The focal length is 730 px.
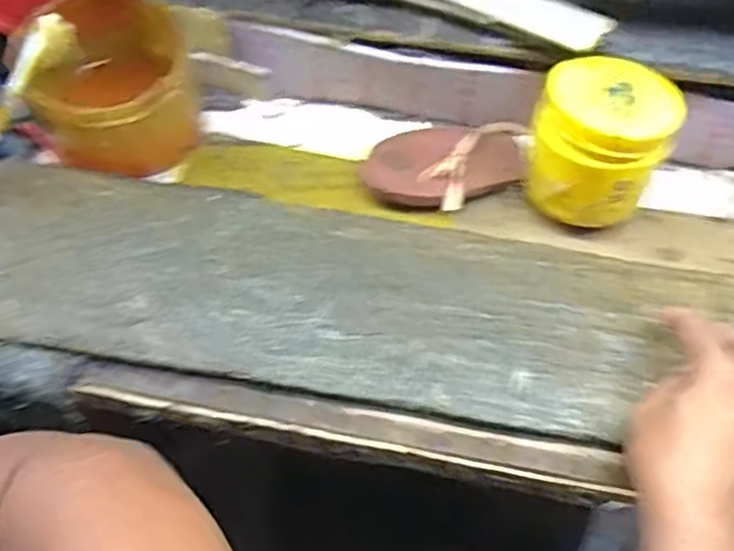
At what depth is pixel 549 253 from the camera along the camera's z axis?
21.10 inches

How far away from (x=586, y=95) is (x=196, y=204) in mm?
296

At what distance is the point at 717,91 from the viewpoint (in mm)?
540

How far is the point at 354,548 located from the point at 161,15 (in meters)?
0.606

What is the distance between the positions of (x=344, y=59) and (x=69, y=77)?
22.2cm

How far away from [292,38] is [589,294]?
313 millimetres

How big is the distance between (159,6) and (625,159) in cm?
38.2

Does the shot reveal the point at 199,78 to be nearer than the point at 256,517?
Yes

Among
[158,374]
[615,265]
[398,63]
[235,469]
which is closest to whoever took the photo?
[158,374]

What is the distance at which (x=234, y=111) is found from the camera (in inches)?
26.00

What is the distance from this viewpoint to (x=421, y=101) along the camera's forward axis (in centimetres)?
63.0

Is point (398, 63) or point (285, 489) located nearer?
point (398, 63)

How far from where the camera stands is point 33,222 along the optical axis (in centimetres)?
53.8

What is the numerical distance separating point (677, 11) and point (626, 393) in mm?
340

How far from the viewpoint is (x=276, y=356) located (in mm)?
481

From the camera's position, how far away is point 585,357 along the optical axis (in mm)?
481

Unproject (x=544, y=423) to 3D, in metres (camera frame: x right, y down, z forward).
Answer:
(0.114, 0.095, 0.456)

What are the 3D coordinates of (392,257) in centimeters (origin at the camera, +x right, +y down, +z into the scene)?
(1.9, -1.3, 52.9)

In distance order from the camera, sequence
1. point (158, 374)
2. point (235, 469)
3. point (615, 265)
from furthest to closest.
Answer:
1. point (235, 469)
2. point (615, 265)
3. point (158, 374)

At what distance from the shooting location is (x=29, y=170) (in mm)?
564

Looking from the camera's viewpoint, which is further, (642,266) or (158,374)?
(642,266)

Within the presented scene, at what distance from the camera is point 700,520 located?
1.145 ft

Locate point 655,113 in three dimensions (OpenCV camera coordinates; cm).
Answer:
(19.9, -11.2, 49.6)
